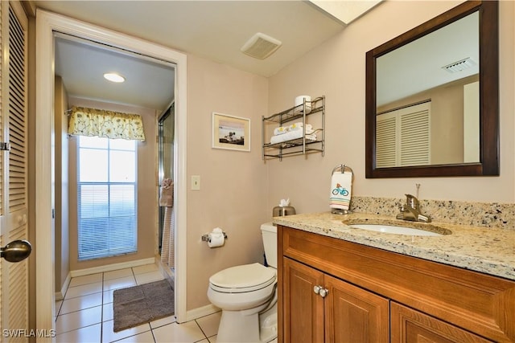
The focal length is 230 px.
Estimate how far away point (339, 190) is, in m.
1.480
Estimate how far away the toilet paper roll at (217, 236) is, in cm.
194.5
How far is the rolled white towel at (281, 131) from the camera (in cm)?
189.6
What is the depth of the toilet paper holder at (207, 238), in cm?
195.8
